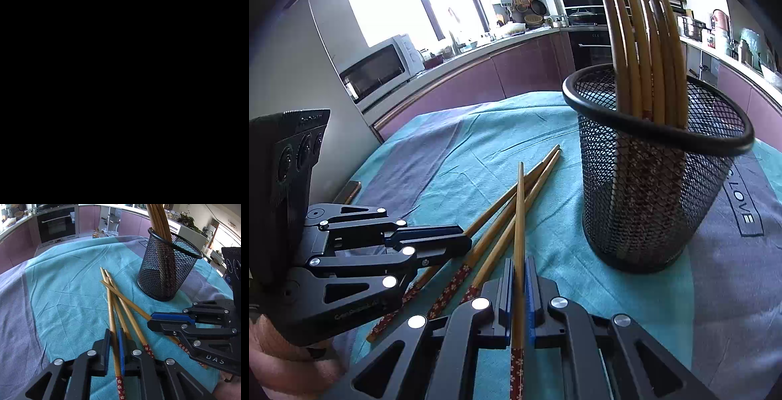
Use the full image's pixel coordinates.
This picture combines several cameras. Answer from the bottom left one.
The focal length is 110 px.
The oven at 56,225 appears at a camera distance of 143 centimetres.
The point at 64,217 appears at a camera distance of 138 centimetres.
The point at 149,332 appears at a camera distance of 14 centimetres.
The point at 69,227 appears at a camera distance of 162 centimetres.
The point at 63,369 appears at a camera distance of 6 centimetres.
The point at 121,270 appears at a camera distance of 20 centimetres.
